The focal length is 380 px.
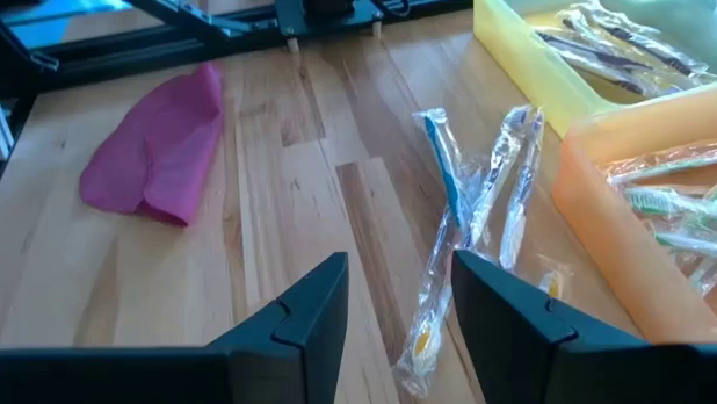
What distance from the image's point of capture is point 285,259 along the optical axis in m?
0.29

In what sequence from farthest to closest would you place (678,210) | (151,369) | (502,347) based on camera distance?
(678,210), (502,347), (151,369)

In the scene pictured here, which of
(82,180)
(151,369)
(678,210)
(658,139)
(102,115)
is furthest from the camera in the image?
(102,115)

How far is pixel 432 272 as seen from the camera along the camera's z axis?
274 mm

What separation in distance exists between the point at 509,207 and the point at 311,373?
0.26m

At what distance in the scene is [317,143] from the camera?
36.5 cm

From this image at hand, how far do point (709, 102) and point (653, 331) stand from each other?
0.19 meters

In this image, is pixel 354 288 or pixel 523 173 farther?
pixel 523 173

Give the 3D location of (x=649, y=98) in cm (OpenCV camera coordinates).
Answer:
(28.1, -10.0, 35.0)

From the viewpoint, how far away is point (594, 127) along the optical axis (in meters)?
0.27

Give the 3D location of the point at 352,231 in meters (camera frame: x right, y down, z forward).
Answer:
(-0.005, 0.024, 0.302)

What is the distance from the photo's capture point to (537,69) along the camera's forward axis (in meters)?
0.35

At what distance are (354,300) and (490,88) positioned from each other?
26.8cm

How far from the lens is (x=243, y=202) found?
329mm

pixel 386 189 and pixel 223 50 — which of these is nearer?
pixel 386 189

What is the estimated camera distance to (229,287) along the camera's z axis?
0.926ft

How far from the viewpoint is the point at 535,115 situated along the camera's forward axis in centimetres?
34.8

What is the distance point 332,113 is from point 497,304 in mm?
339

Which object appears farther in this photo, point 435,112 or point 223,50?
point 223,50

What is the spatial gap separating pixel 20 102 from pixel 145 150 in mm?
203

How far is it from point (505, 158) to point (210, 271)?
257 millimetres

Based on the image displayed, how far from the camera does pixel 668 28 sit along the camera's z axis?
1.280 feet

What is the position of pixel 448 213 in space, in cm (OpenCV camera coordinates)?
(7.3, 0.9, 30.2)
